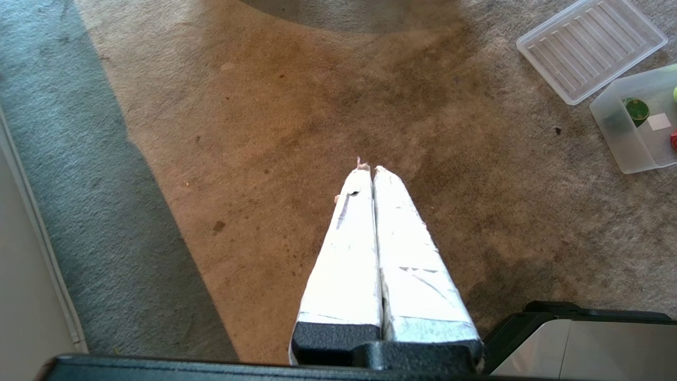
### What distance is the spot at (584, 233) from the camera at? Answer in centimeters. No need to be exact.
roughly 64 centimeters

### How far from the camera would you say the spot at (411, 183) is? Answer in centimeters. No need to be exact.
roughly 66 centimeters

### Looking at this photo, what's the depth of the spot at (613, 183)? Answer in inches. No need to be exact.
roughly 26 inches

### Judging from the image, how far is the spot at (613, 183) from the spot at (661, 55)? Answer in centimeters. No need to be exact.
roughly 33 centimeters

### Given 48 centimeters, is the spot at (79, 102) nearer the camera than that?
no

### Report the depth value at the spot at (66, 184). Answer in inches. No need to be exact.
roughly 26 inches

